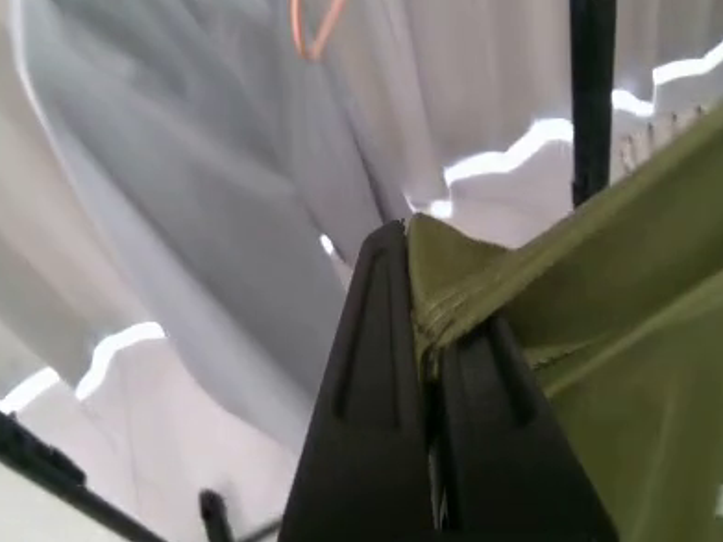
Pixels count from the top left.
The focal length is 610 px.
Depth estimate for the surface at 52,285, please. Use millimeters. About 1311 millimeters
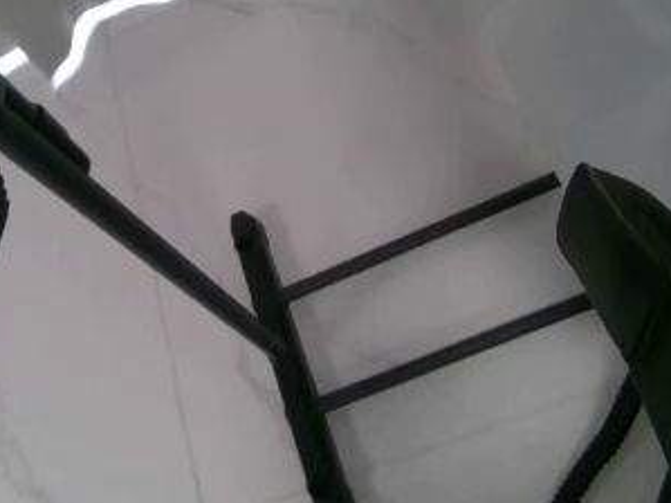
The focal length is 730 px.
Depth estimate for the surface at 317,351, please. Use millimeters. About 877 millimeters
